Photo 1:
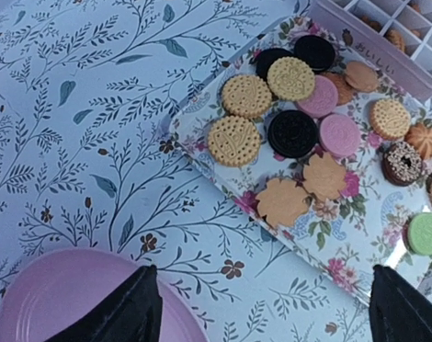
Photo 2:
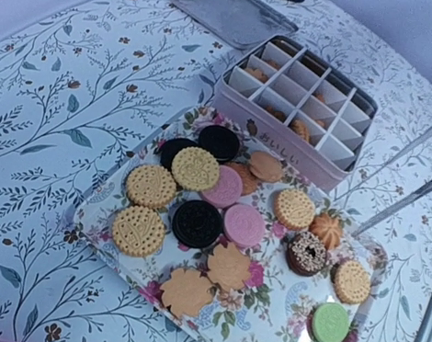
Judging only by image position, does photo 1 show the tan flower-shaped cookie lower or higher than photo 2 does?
higher
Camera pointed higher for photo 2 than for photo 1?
yes
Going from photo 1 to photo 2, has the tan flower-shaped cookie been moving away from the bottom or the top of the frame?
the top
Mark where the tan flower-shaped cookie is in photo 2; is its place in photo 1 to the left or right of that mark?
right
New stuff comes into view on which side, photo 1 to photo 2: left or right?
right
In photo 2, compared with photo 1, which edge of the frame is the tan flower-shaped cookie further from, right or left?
right
